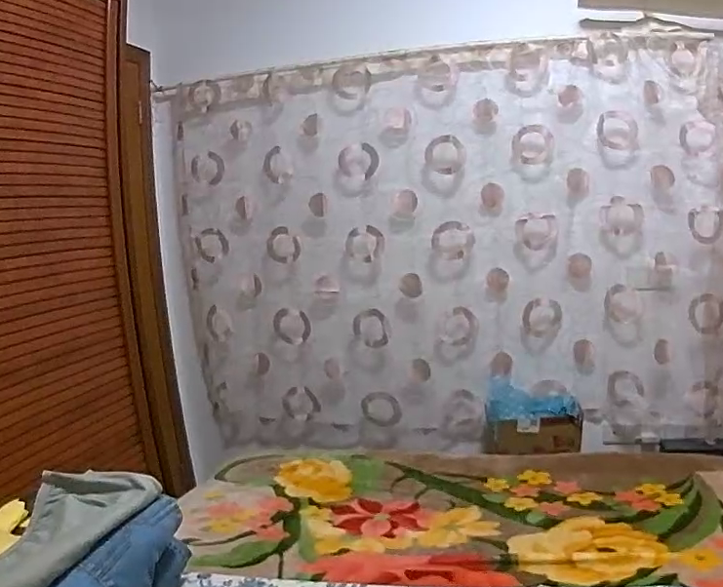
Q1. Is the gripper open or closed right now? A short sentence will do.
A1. No gripper can be seen in this picture, so I can't tell whether it is open or closed.

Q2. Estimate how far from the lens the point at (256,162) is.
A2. Approximately 2.36 meters.

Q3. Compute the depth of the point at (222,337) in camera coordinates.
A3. 2.47 meters or so.

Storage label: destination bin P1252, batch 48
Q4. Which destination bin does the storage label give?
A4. The label gives destination bin P1252.

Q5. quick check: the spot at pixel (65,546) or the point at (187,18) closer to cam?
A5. The spot at pixel (65,546) is closest.

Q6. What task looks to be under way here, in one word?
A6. Laundry

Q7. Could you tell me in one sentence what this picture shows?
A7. It shows a room with a bright floral cover in front of a pale curtain patterned with circles, along with some clothes or fabric at the lower left, a cardboard box with blue plastic on it, and reddish-brown slatted doors.

